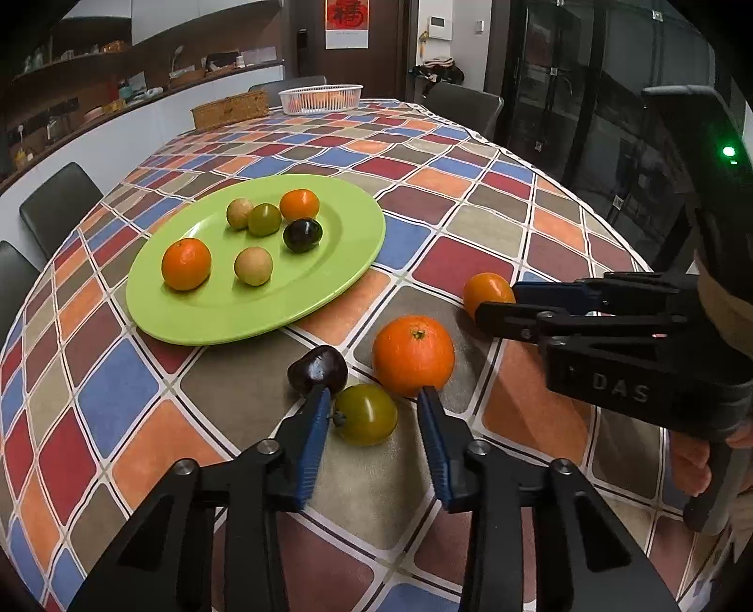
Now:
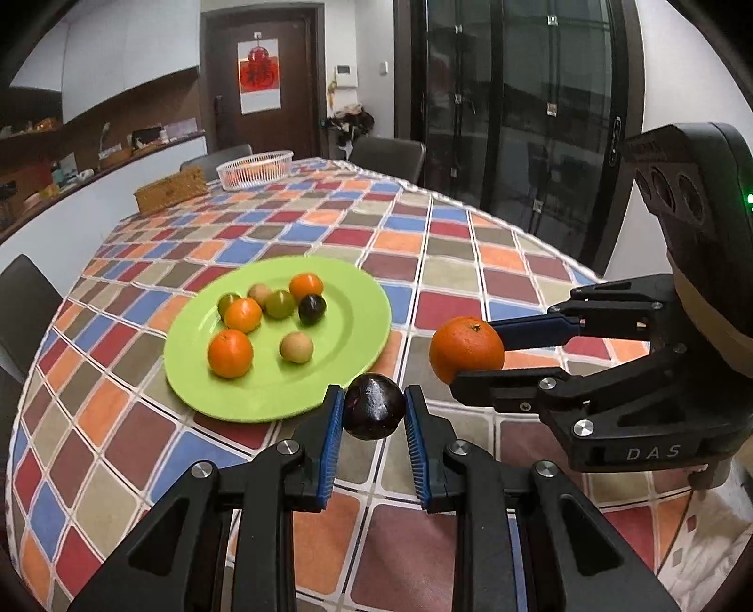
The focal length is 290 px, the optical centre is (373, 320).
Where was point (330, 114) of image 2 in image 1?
[419, 63]
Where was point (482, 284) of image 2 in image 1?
[524, 249]
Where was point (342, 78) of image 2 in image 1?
[435, 29]
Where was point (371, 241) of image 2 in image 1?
[407, 176]
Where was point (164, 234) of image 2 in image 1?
[208, 148]
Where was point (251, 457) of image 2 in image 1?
[162, 380]
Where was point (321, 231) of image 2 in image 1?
[358, 159]
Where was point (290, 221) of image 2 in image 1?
[331, 146]
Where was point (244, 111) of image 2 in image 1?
[327, 46]
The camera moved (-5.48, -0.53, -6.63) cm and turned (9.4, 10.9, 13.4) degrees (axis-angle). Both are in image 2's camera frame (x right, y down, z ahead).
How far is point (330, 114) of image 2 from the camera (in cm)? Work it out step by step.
In image 1: (419, 63)
Lens distortion: too large to triangulate
Depth by eye ≈ 191.3 cm
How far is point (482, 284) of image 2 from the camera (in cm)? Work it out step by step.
In image 1: (524, 249)
Lens distortion: too large to triangulate
Depth by eye ≈ 33.0 cm
